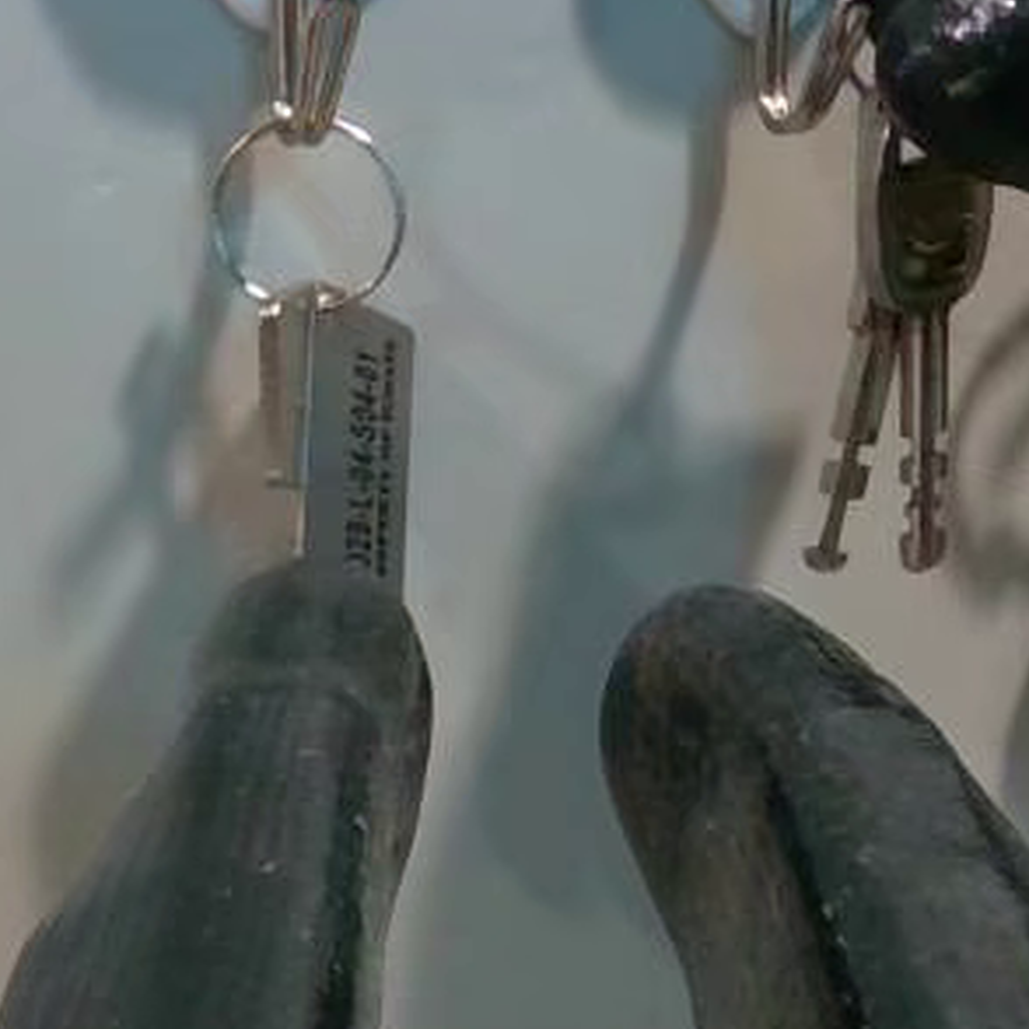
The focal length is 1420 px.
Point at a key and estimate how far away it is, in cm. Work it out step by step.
Location: (334, 355)
Opposite edges: (267, 437), (407, 437)
Size in pixels = 407 − 267 = 140 px
Actual size ≈ 1.7 cm
Distance = focal length × actual size ÷ size in pixels = 1420 × 1.7 ÷ 140 = 17.2 cm
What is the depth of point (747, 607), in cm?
9.5
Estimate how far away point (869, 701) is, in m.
0.08
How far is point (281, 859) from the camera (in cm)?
6.5
